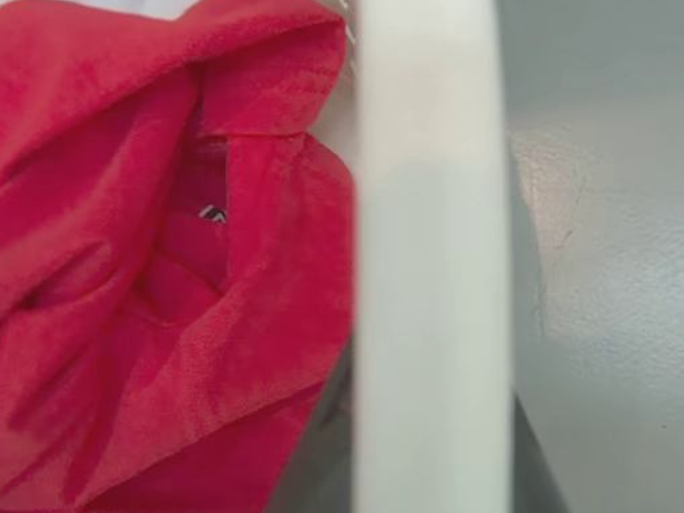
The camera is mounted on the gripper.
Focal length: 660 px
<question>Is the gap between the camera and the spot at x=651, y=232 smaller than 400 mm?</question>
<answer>yep</answer>
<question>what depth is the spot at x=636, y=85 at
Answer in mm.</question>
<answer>193 mm</answer>
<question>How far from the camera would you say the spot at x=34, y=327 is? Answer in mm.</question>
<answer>151 mm</answer>
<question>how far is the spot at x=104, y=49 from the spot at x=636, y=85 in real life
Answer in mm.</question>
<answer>144 mm</answer>
